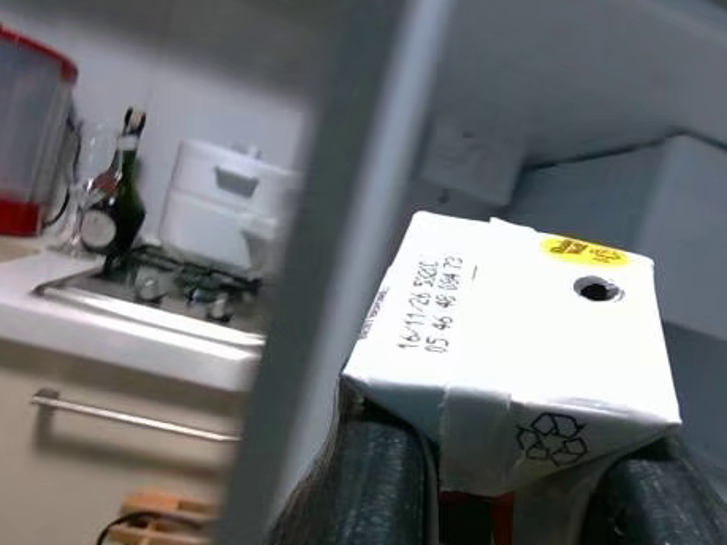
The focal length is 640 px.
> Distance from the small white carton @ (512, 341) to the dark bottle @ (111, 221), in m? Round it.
roughly 1.06m
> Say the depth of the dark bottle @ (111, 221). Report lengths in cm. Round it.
Roughly 99cm from the viewpoint.
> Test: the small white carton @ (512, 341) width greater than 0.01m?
Yes.
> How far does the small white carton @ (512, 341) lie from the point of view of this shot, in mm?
The depth is 76mm.
